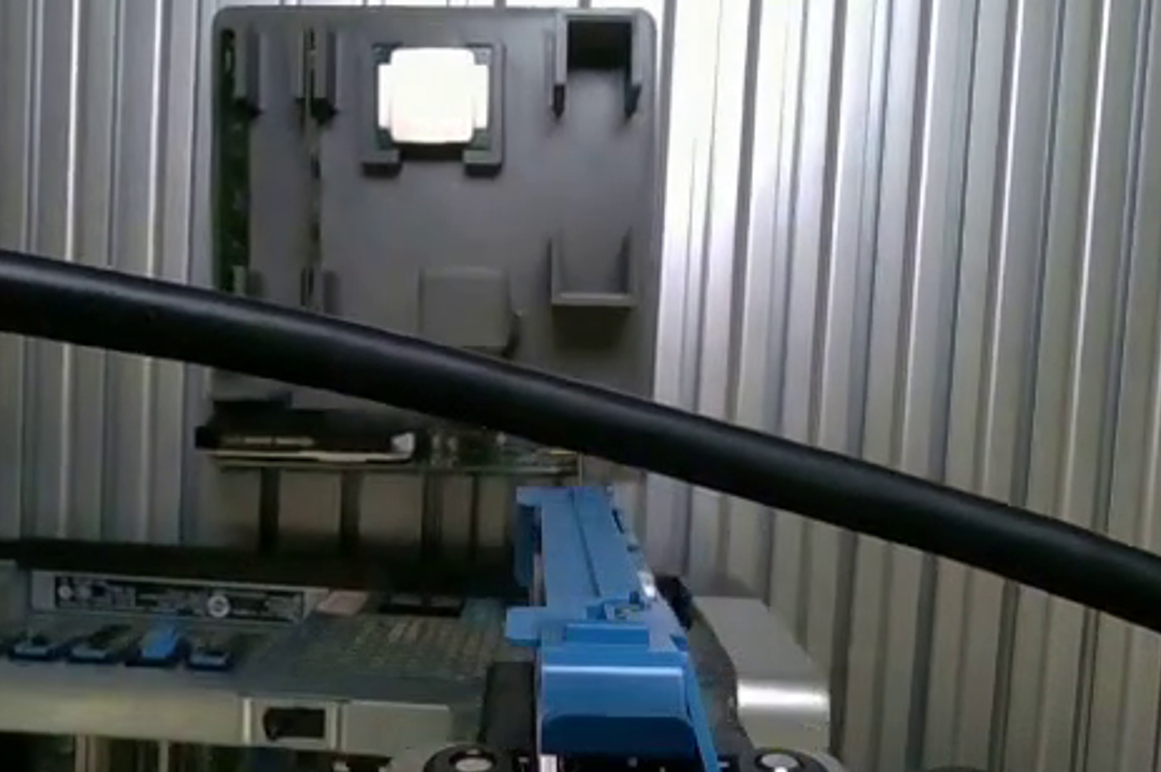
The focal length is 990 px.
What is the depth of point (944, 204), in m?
0.461
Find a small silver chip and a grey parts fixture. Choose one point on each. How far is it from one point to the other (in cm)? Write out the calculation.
Small silver chip: pixel (432, 93), depth ≈ 44.3 cm
Grey parts fixture: pixel (437, 204), depth ≈ 45.9 cm
Gap across the image ≈ 4.6 cm
Depth gap = 45.9 − 44.3 = 1.6 cm
Total distance = √(gap across the image² + depth gap²) = √(4.6² + 1.6²) = 4.9 cm
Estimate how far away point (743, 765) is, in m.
0.116
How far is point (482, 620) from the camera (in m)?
0.419
